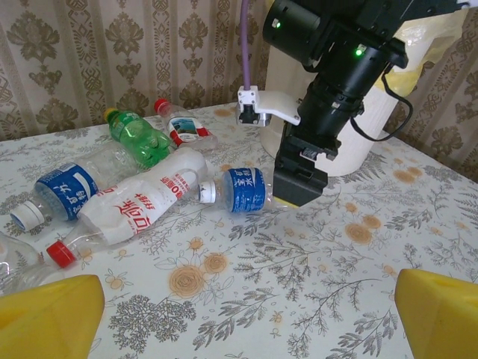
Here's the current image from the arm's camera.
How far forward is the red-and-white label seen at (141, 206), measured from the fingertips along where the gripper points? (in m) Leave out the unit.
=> 0.248
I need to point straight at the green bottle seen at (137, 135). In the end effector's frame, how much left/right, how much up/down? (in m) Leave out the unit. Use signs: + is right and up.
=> [-0.171, -0.069]
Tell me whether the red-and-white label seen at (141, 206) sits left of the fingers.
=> Yes
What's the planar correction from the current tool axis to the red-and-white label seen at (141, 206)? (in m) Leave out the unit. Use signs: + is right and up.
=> [-0.130, -0.119]
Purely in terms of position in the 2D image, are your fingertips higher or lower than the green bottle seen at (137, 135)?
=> Lower
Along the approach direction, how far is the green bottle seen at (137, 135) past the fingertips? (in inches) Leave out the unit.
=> 15.1
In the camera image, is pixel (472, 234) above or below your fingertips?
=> Above
